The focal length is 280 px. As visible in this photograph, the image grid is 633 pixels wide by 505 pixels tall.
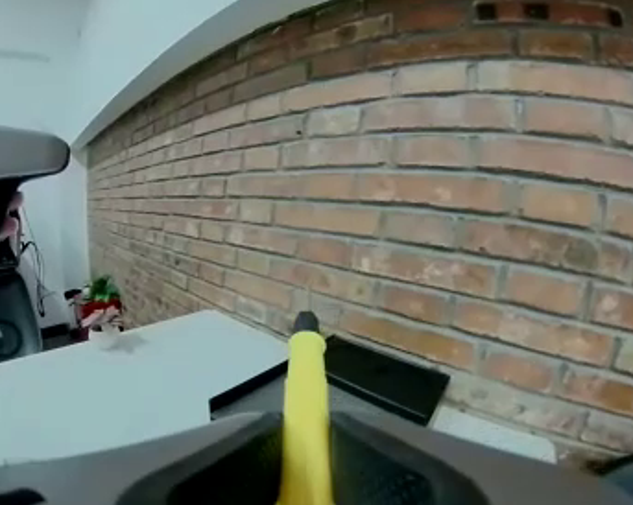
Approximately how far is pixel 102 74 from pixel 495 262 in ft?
4.806

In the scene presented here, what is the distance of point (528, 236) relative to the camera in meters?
0.317

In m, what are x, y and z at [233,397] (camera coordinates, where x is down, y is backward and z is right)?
(0.164, -0.282, -0.094)

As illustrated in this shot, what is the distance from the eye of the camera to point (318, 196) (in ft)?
1.649

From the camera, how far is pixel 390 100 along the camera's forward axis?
0.412m

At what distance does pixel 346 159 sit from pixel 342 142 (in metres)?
0.031

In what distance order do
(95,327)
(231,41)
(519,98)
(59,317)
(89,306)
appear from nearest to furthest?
(519,98) → (95,327) → (231,41) → (89,306) → (59,317)

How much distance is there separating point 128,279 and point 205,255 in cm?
70.3

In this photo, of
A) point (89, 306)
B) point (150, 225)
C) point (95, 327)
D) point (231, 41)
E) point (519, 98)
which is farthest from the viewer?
point (89, 306)

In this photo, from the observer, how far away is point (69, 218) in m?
1.535

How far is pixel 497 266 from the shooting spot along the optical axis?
343 millimetres

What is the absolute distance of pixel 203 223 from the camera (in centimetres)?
72.2

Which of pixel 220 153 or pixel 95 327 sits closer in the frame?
pixel 95 327

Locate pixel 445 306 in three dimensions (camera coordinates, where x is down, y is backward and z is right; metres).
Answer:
(0.078, -0.385, 0.191)

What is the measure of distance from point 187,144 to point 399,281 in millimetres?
707

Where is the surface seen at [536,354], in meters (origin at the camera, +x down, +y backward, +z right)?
(0.134, -0.311, 0.303)

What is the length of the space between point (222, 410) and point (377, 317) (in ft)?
0.926

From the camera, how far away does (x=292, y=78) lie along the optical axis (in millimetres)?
518

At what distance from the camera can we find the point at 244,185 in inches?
24.29

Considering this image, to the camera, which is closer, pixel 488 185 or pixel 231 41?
pixel 488 185

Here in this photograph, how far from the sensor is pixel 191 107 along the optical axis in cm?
73.4

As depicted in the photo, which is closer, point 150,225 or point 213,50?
point 213,50

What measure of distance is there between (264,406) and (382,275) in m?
0.266
